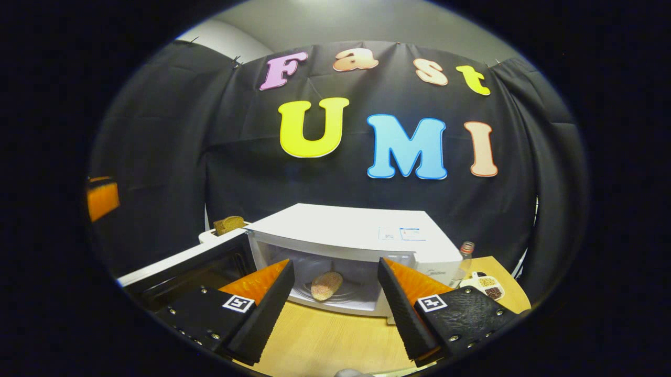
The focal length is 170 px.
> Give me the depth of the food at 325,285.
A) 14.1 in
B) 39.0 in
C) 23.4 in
A
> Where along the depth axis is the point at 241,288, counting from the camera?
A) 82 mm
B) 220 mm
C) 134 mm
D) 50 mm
A
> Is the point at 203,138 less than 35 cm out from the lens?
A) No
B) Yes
A
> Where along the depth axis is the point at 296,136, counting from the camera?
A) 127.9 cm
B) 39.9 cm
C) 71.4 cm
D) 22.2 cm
C
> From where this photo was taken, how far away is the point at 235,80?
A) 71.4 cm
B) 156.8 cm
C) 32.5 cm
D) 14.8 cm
A
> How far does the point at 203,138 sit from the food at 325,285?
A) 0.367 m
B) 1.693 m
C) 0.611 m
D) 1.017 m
D
